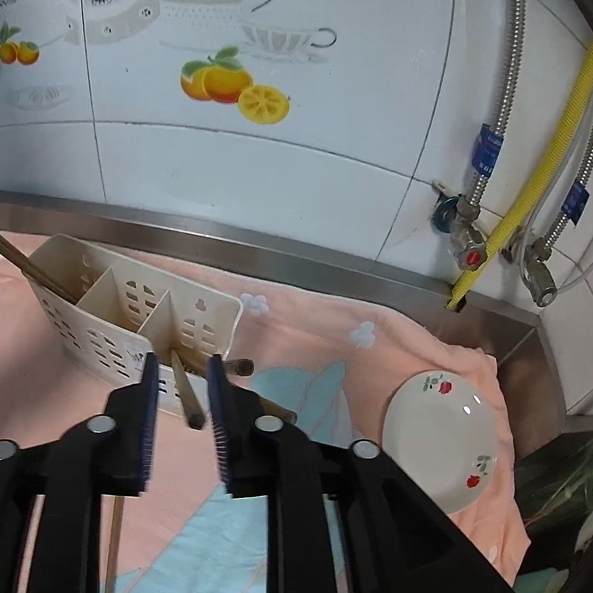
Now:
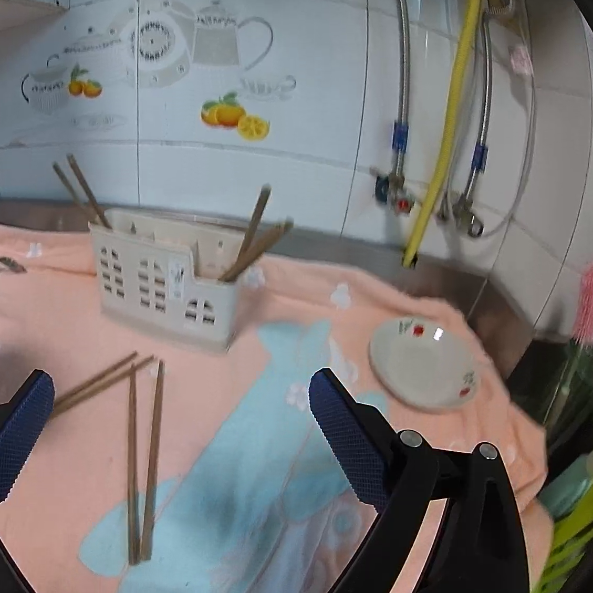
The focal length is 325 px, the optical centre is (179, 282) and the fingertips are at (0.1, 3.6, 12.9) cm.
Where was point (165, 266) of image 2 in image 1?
[118, 344]
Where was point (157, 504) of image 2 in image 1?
out of view
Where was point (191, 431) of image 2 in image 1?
[156, 520]
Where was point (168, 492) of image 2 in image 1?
[128, 584]
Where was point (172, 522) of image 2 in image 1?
out of view
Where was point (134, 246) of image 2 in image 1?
[77, 314]
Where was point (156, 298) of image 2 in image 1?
[116, 364]
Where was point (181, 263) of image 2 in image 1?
[138, 349]
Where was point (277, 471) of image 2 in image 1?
[241, 574]
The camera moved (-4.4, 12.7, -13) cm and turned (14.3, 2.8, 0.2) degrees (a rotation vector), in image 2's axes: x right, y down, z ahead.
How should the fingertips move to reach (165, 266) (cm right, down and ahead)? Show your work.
Match in image 1: (118, 344)
Lens distortion: small
With the camera's turn undone = (118, 344) rotated by (-14.3, -2.8, -0.2) degrees = (96, 436)
Shift in y = 436 - 266 = 170 px
Pixels from centre = 436 - 282 = 154 px
Depth = (focal length * move down - pixels from centre * move ahead) / shift = (325 * 12.7 - 154 * (-13)) / 170 = (4127.5 - (-2002)) / 170 = 6129.5 / 170 = 36.1 cm
Right of the camera = (x - centre x) * depth / focal length = (165 - 179) * 36.1 / 325 = -1.6 cm
Down from the camera = (y - centre y) * depth / focal length = (266 - 282) * 36.1 / 325 = -1.8 cm
From the fingertips = (right, down, depth) - fingertips = (-1.6, -1.8, 36.1) - (0.1, 3.6, 12.9) = (-1.7, -5.4, 23.2) cm
Would the fingertips close on that exact spot? no
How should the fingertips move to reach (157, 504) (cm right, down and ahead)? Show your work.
Match in image 1: out of view, so can't triangulate
Depth by eye ≈ 23.9 cm
Right of the camera ≈ -2.0 cm
Down from the camera ≈ 19.7 cm
From the fingertips = (right, down, depth) - fingertips = (-2.0, 19.7, 23.9) - (0.1, 3.6, 12.9) = (-2.1, 16.1, 11.0) cm
Would the fingertips close on that exact spot? no
